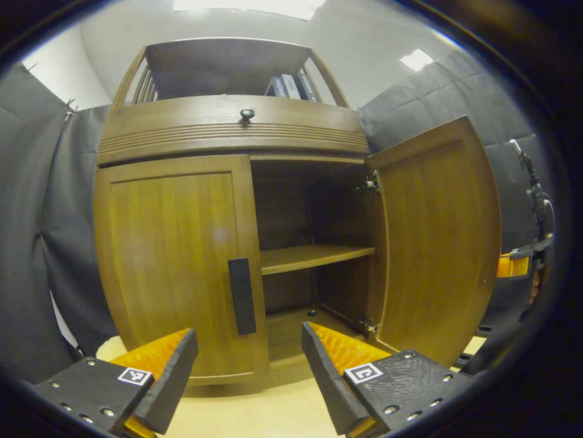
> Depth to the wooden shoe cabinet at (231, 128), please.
About 33.3 cm
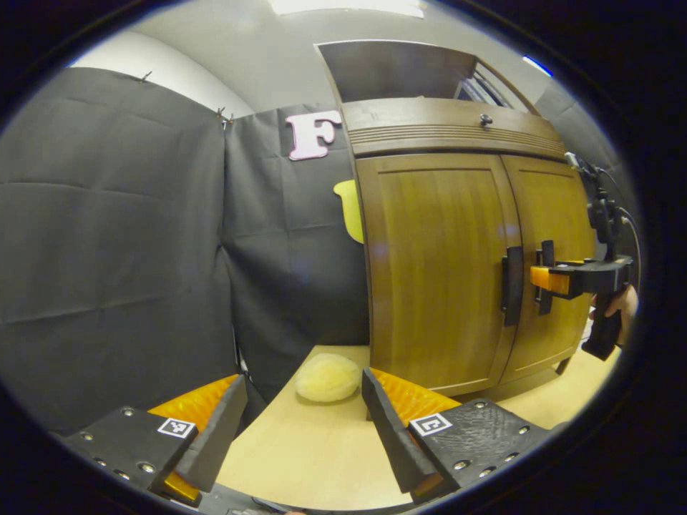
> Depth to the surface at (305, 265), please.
About 97.8 cm
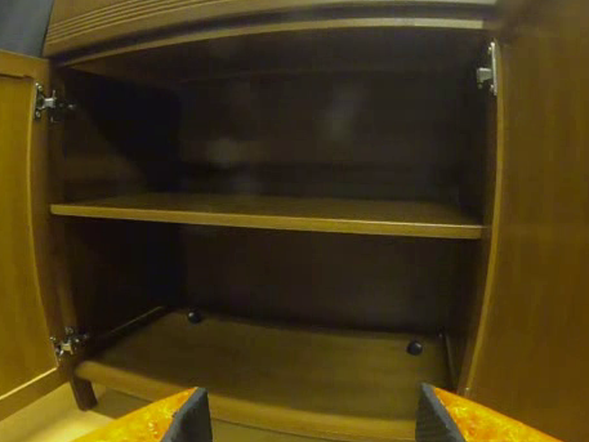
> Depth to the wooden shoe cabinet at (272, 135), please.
About 68.8 cm
